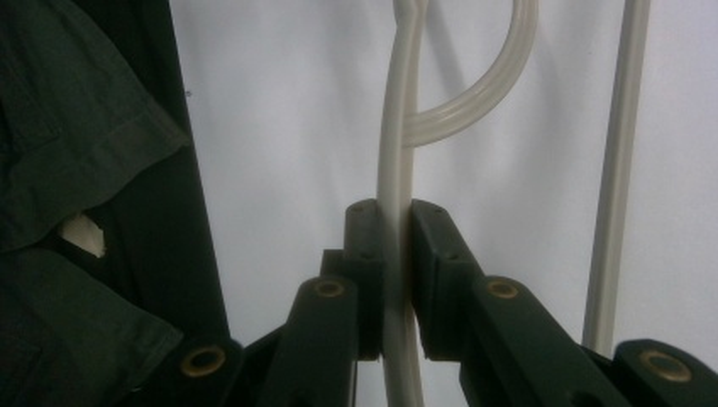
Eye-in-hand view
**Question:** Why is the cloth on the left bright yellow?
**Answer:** It isn't yellow; it's dark green.

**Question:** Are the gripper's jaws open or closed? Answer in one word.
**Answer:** Closed

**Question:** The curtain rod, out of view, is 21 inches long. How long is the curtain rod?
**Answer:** The curtain rod is 21 inches long.

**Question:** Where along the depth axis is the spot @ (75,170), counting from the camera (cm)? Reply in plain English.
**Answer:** 25.3 centimeters, roughly.

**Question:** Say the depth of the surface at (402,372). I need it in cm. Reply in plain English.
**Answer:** Somewhere near 8.9 centimeters.

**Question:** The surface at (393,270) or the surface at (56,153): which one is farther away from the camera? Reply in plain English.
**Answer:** Looks like the surface at (56,153).

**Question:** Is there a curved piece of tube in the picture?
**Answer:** Yes, a pale tube curves near the top of the picture.

